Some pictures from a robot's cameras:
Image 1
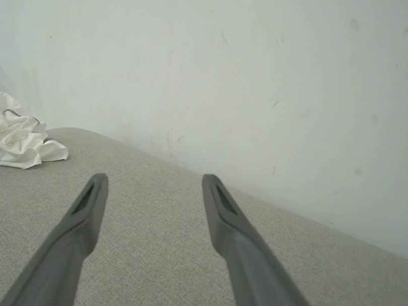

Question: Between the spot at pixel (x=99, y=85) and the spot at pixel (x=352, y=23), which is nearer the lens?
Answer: The spot at pixel (x=352, y=23)

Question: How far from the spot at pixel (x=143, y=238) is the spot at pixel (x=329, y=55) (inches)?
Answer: Approx. 14.7 inches

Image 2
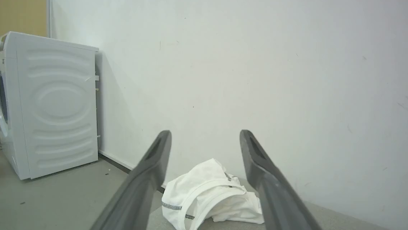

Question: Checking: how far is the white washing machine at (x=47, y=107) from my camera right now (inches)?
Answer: Approx. 44.6 inches

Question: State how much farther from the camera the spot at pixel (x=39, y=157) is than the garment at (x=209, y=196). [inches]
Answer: Approx. 30.0 inches

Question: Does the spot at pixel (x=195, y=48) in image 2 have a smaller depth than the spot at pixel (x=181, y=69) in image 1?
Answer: No

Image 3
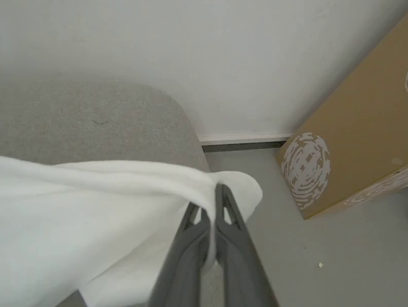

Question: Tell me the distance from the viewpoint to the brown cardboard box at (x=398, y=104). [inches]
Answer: Approx. 19.0 inches

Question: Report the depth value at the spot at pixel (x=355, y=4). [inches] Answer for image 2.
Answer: Approx. 19.1 inches

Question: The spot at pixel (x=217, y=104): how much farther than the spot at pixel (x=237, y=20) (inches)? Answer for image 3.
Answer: Approx. 7.0 inches

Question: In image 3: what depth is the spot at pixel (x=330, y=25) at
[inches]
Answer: Approx. 20.0 inches

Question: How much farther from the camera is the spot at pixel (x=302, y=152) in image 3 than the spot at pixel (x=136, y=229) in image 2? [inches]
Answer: 26.8 inches

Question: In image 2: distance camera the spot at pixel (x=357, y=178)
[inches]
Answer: Approx. 21.3 inches

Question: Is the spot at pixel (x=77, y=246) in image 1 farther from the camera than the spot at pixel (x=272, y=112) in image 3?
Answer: No

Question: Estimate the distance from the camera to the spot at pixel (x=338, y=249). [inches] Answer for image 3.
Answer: Approx. 28.6 inches

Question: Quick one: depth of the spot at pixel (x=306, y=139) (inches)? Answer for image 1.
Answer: Approx. 18.3 inches

